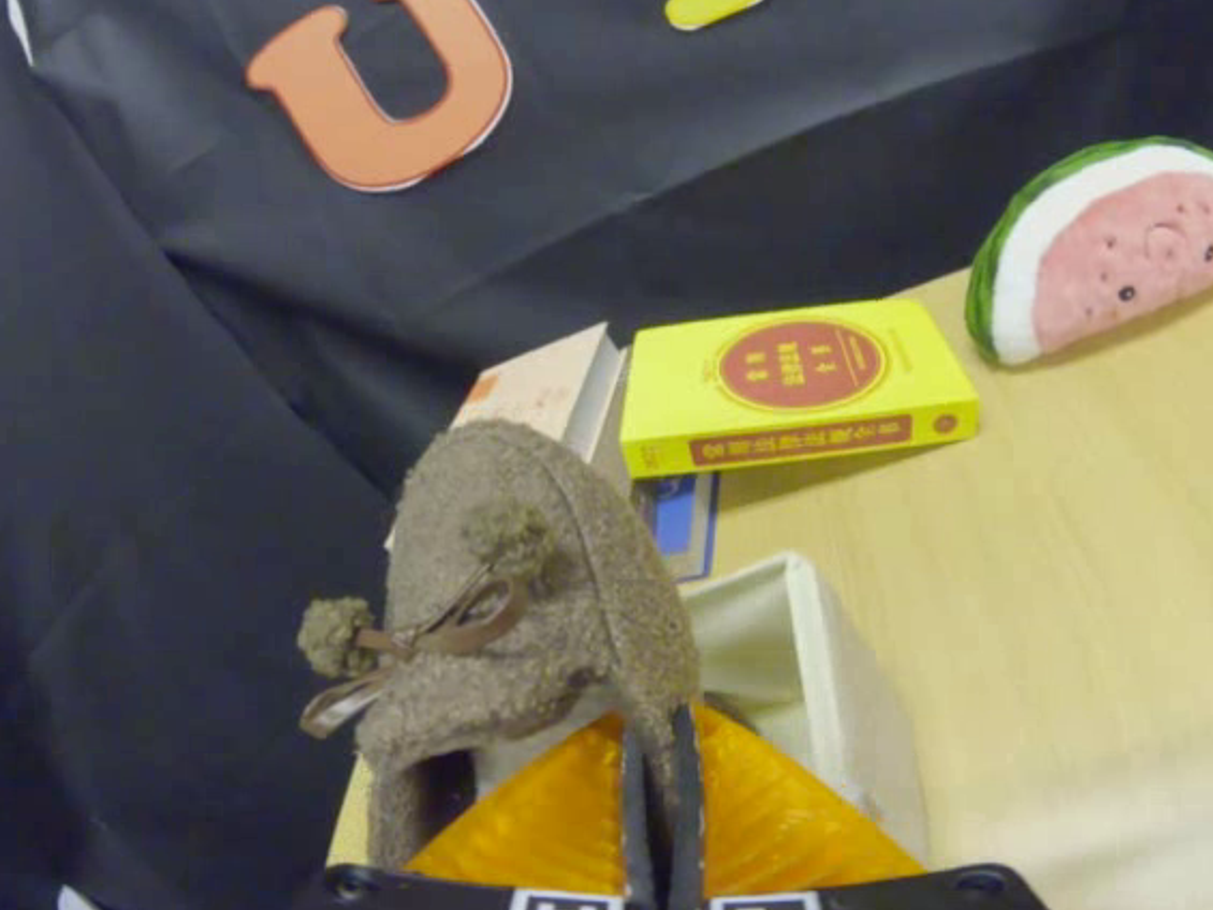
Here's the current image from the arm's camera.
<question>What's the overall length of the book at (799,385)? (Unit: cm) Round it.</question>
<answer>About 27 centimetres.</answer>
